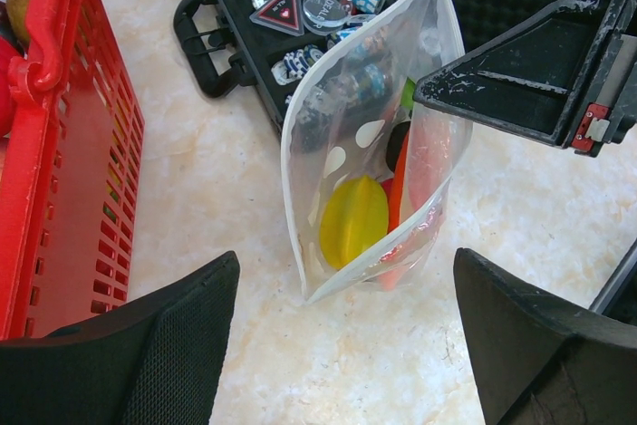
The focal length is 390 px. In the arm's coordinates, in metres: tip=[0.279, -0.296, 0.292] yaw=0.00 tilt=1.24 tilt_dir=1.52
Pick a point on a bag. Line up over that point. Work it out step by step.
Bag: pixel (346, 111)
Where the gripper would land: (309, 321)
Error right in the image ≈ 0.011 m
Error up in the image ≈ 0.126 m
Image right, in the arm's axes = (cos(yaw), sin(yaw)) = (cos(0.00), sin(0.00)) = (1.000, 0.000)
Image up, in the arm's axes = (-sin(yaw), cos(yaw)) = (0.000, 1.000)
Move = error right × image right + error up × image up = 0.011 × (1.000, 0.000) + 0.126 × (0.000, 1.000) = (0.011, 0.126) m
New position = tip + move = (0.279, -0.296) + (0.011, 0.126) = (0.290, -0.170) m
Distance to move = √(0.011² + 0.126²) = 0.126 m
Lined up already (within 0.02 m)? 0.126 ≥ 0.02, so no
